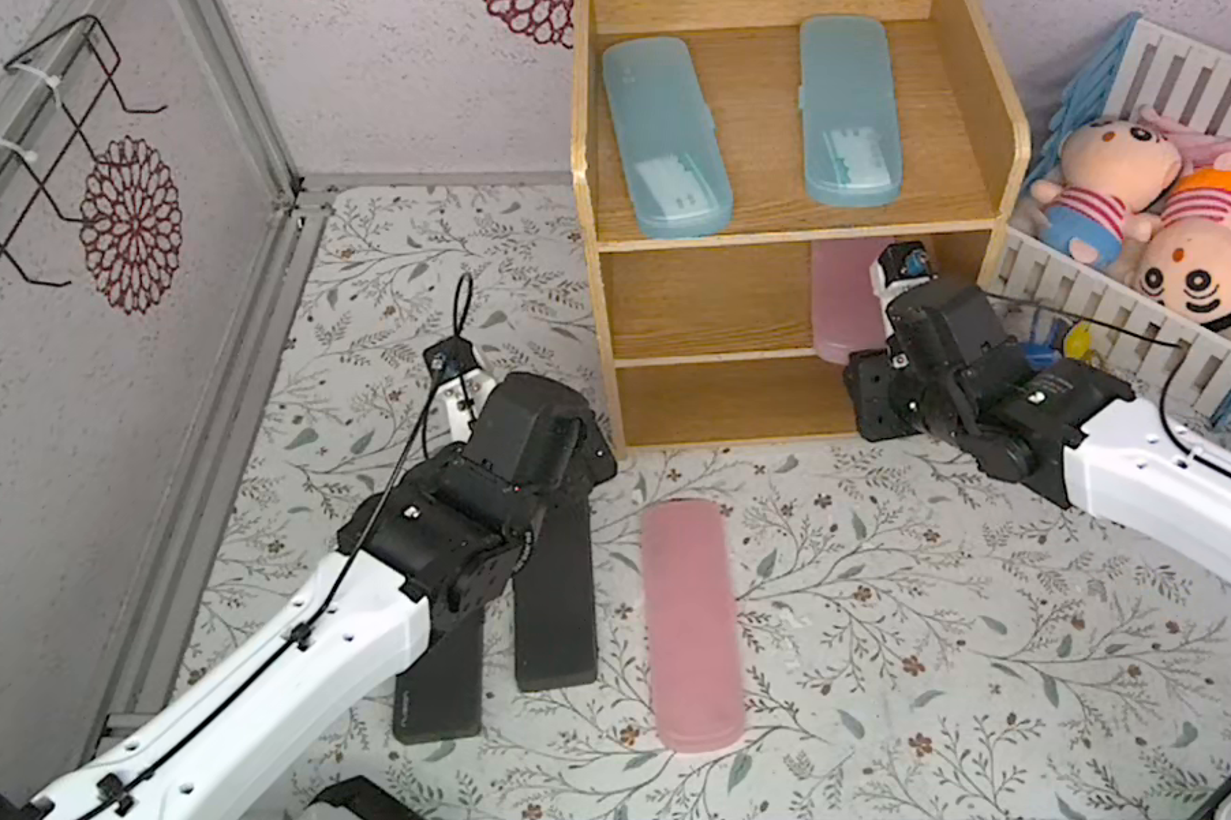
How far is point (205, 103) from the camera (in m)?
1.14
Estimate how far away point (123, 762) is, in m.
0.44
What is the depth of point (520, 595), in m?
0.89
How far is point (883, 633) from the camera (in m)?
0.89
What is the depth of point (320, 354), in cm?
107.6
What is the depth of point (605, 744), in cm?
83.0
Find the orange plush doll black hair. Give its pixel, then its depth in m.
(1212, 254), 0.985 m
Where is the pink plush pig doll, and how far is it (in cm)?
(1112, 171), 105.0 cm
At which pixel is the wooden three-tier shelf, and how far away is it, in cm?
(740, 113), 84.0 cm
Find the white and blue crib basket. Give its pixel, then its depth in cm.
(1186, 203), 103.6 cm
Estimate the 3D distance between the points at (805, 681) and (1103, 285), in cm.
48.4
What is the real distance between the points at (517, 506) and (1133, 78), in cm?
86.9
